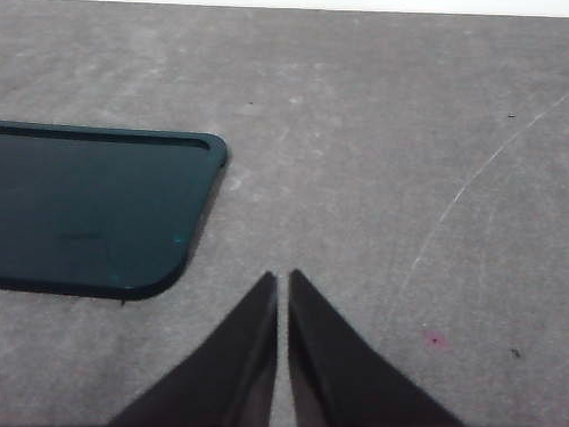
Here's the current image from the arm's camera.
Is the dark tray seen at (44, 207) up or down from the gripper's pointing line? down
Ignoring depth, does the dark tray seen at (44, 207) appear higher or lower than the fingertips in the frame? higher
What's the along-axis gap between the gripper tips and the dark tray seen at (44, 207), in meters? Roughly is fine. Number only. 0.19
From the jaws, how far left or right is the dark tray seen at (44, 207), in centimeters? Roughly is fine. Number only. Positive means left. +15
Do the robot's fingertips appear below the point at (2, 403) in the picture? no
